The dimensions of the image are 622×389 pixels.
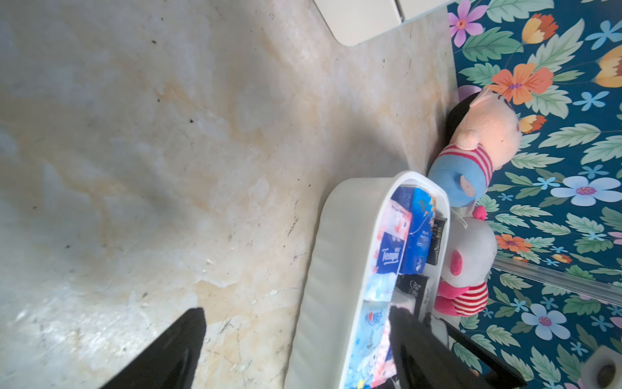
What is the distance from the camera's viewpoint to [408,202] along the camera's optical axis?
184 millimetres

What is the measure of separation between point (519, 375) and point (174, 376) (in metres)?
0.280

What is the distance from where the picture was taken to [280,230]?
0.176m

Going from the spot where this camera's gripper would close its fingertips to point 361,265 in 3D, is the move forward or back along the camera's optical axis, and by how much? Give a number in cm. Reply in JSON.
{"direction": "forward", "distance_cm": 4.7}

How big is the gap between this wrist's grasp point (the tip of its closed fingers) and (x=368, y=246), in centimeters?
6.5

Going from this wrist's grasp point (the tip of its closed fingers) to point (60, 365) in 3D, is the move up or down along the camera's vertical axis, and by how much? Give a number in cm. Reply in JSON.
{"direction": "down", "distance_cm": 2.6}

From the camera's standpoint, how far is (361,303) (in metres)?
0.140

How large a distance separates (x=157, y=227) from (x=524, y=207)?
2.523ft

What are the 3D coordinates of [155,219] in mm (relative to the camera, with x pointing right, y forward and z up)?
(-82, 121, -12)

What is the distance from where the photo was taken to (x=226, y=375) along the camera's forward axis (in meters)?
0.162

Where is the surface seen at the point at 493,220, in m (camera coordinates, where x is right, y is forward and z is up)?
(0.561, 0.635, -0.069)

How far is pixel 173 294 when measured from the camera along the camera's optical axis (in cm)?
13.1

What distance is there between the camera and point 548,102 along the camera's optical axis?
367 millimetres

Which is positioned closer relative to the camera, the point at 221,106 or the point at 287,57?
the point at 221,106

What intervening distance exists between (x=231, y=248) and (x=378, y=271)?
10.7 centimetres

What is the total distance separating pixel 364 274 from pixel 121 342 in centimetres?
14.3

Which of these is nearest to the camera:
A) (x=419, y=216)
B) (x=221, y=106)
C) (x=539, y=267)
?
(x=221, y=106)

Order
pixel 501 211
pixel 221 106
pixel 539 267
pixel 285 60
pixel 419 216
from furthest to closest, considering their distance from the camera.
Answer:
pixel 539 267 → pixel 501 211 → pixel 419 216 → pixel 285 60 → pixel 221 106

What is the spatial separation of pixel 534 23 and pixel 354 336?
0.468 metres

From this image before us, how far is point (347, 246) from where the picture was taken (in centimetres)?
15.6

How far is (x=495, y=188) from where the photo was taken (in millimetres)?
550

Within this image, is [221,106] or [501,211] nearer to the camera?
[221,106]

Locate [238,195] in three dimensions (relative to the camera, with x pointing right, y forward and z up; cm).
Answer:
(-4.4, 14.9, 0.0)

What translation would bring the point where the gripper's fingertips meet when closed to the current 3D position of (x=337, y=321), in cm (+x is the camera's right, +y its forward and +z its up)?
(2.4, 5.2, -3.0)

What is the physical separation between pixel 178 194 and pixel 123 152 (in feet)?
0.103

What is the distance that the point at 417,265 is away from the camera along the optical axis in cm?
20.0

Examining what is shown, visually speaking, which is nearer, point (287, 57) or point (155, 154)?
point (155, 154)
